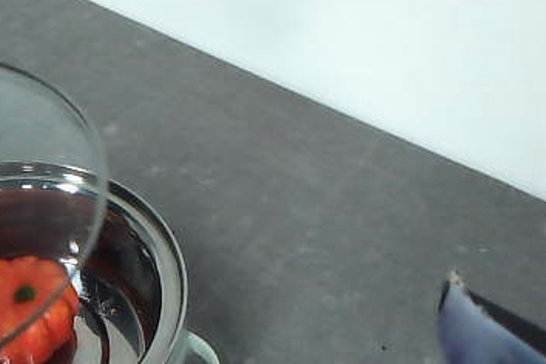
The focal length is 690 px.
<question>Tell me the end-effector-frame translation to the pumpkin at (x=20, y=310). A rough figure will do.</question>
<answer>12 centimetres to the left, 20 centimetres down and 31 centimetres forward</answer>
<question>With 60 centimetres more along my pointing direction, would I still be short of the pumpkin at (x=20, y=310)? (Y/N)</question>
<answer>N</answer>
